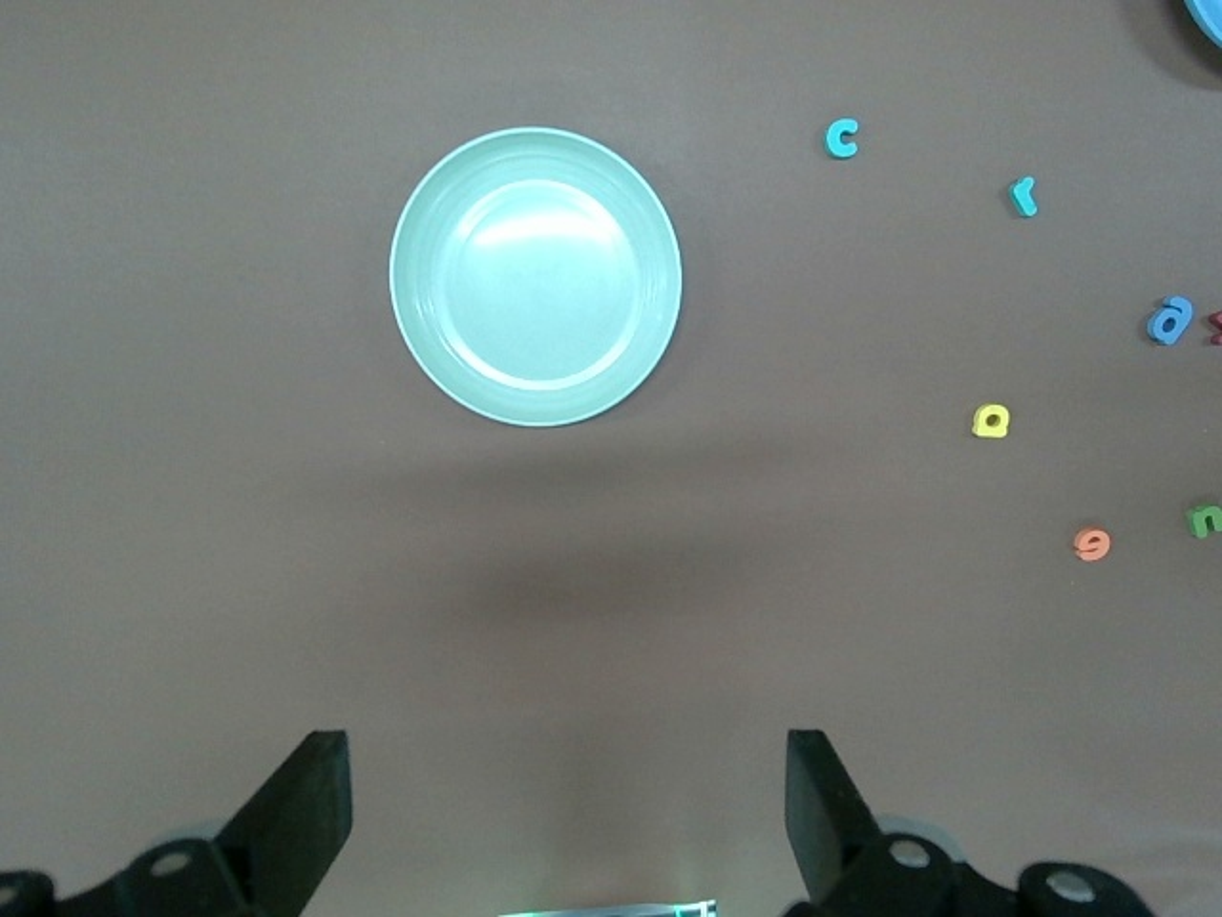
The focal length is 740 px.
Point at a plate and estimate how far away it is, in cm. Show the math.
Position in the image: (537, 272)
Edge pixels: (535, 128), (535, 425)
Size in pixels = 425 - 128 = 297 px
True size ≈ 19.6 cm
Depth = focal length * true size / size in pixels = 740 * 19.6 / 297 = 48.8 cm
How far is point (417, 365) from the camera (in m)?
0.532
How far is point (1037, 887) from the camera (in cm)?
9.6
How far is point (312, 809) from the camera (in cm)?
13.2
